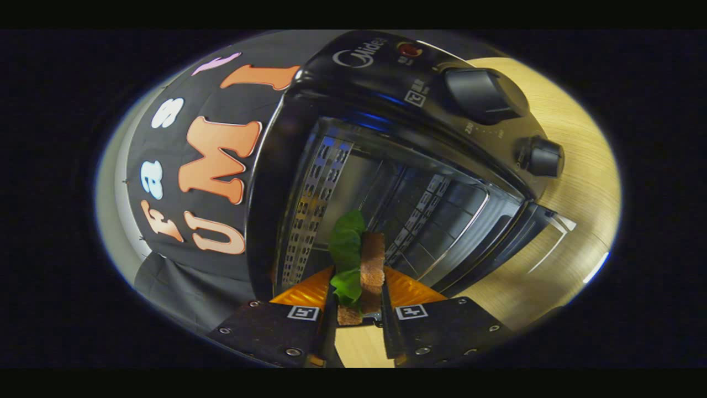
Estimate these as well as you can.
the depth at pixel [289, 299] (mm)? 84 millimetres.
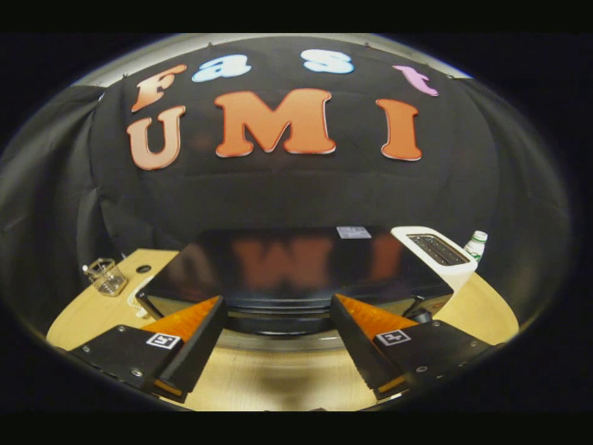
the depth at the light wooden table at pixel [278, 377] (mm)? 235 millimetres.
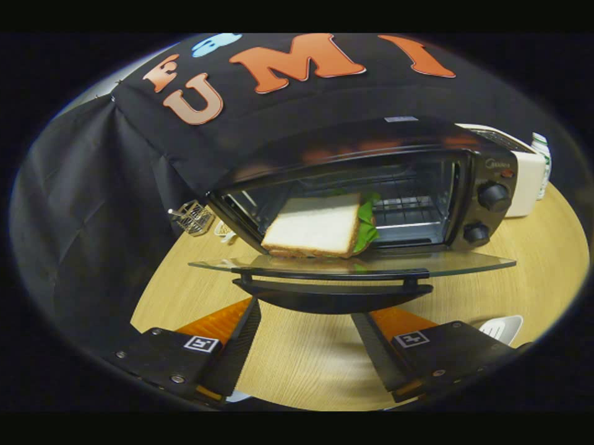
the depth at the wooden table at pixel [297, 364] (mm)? 224 millimetres.
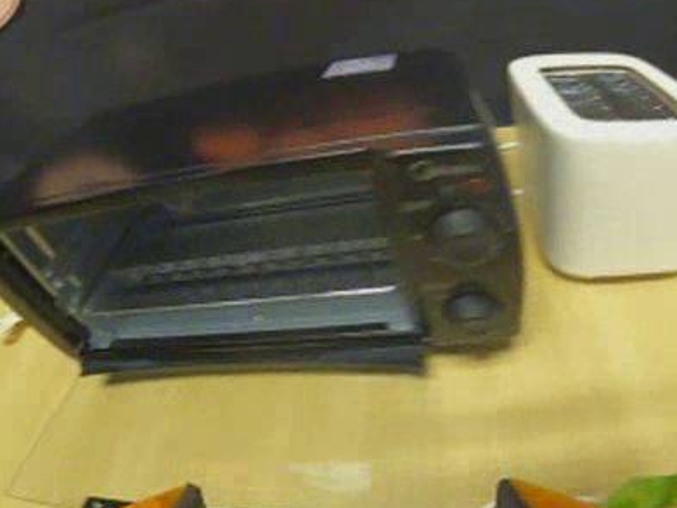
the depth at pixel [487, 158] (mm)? 272 millimetres.
